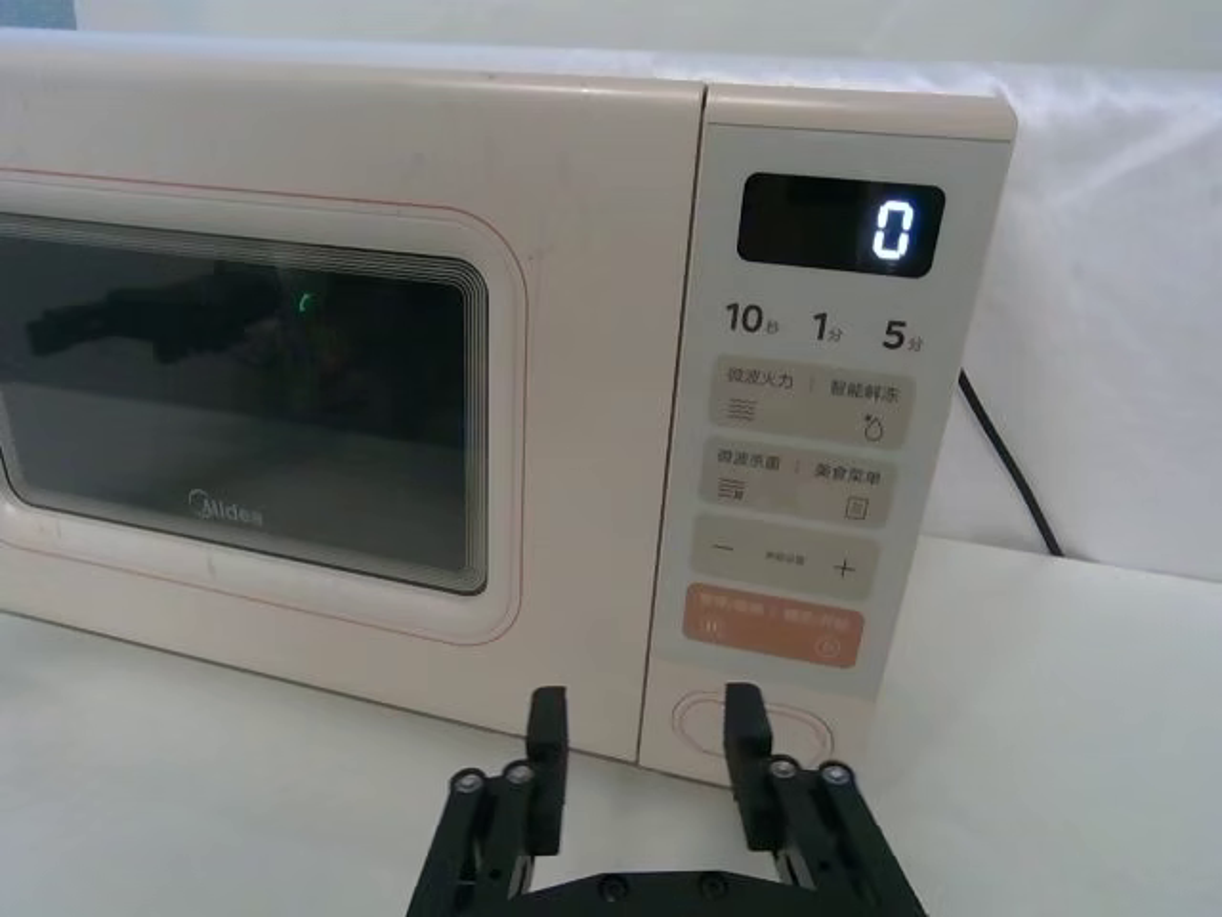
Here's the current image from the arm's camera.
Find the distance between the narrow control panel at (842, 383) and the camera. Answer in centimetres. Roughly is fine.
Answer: approx. 22 centimetres
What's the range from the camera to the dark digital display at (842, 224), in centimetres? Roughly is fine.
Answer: approx. 21 centimetres
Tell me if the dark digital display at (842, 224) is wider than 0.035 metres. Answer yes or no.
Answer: no
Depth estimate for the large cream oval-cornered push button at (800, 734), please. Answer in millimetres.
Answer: approx. 269 millimetres
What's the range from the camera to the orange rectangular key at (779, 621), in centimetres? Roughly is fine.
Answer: approx. 25 centimetres
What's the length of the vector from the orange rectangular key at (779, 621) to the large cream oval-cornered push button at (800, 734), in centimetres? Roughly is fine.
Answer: approx. 5 centimetres
